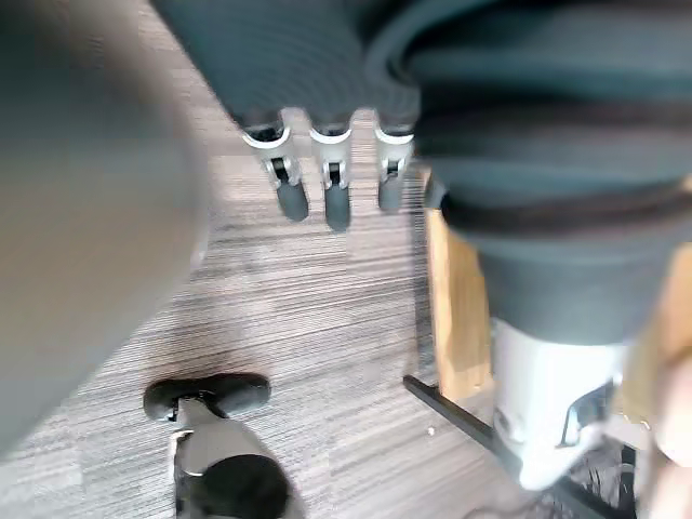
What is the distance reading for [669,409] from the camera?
0.946 feet

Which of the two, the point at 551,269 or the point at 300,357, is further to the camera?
the point at 300,357

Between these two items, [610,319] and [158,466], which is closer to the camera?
[610,319]

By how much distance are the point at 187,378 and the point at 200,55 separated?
0.572m

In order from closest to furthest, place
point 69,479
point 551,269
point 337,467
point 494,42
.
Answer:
point 494,42
point 551,269
point 69,479
point 337,467

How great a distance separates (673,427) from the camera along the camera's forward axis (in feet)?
0.940

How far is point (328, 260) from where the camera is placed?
62.2cm

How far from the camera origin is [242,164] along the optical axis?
53.9 centimetres

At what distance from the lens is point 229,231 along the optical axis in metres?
0.540

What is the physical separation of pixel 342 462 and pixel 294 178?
68.5cm

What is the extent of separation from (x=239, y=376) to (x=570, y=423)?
56.0cm

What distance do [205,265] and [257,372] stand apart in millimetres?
209

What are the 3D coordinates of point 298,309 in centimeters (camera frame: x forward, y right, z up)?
(60.5, -10.4, -7.6)

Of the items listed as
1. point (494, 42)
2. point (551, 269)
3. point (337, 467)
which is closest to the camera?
point (494, 42)

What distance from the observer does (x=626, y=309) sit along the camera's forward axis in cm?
6.7

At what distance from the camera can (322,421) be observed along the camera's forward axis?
2.120 ft

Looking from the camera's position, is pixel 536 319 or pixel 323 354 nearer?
pixel 536 319

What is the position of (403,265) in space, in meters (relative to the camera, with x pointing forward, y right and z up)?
(0.699, 0.103, 0.007)

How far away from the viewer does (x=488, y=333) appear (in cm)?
67.5

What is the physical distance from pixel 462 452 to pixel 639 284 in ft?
2.974

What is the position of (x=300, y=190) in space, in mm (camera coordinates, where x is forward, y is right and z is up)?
(153, -26, 36)

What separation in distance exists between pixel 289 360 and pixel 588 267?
1.948 feet

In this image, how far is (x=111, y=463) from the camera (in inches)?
19.41
